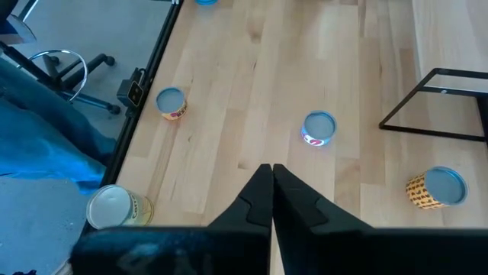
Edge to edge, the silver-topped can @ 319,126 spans six centimetres.
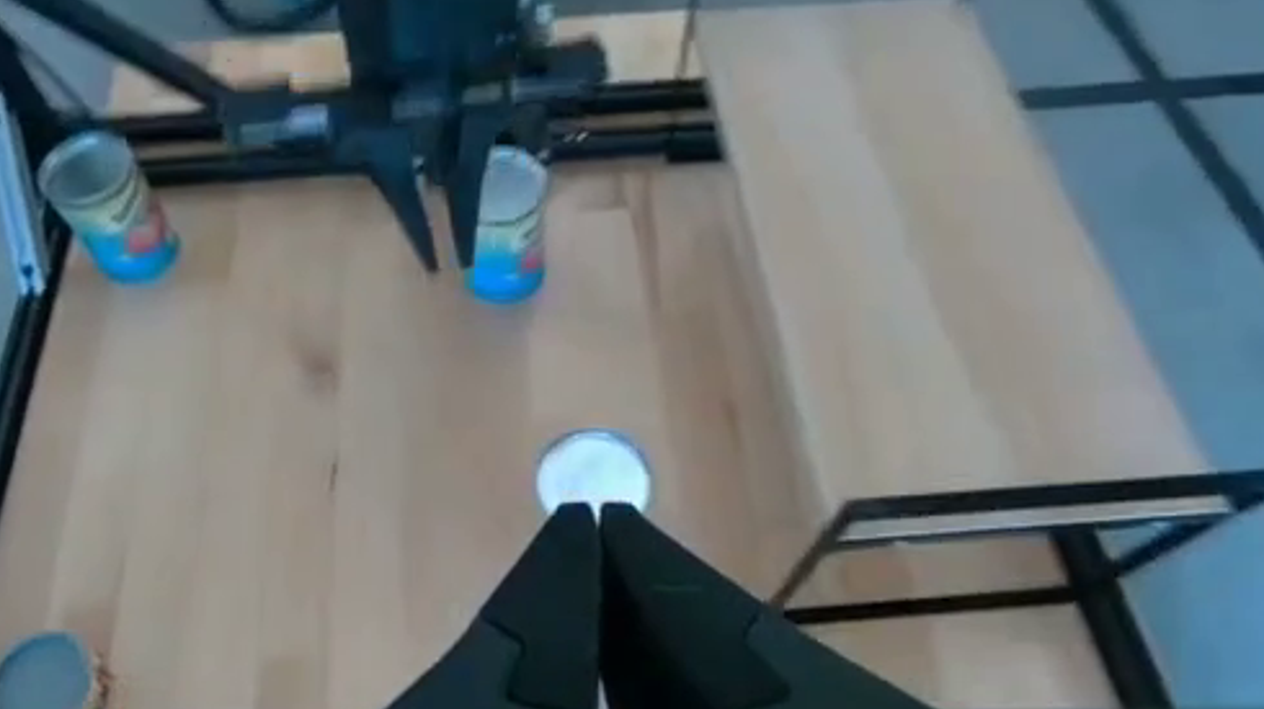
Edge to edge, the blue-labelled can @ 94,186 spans six centimetres.
